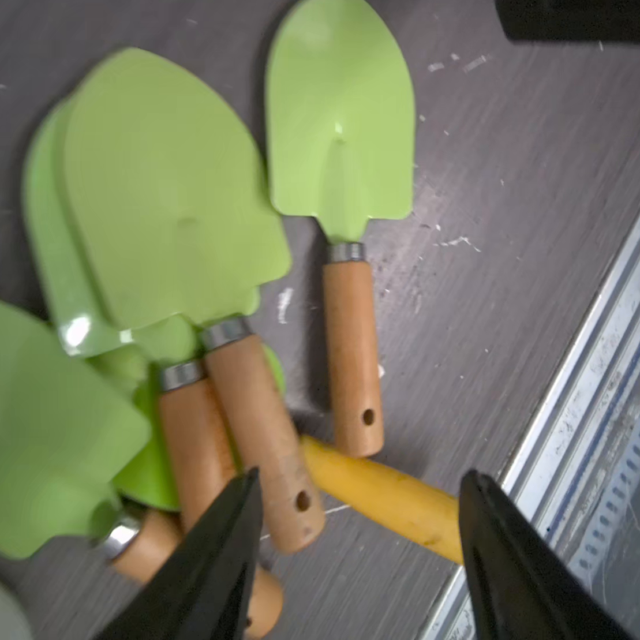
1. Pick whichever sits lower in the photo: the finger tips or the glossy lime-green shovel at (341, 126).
the finger tips
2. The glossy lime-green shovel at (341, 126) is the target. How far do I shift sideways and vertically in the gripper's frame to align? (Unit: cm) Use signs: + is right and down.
(-0.5, -6.7)
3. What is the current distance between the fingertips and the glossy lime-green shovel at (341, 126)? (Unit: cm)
14.2
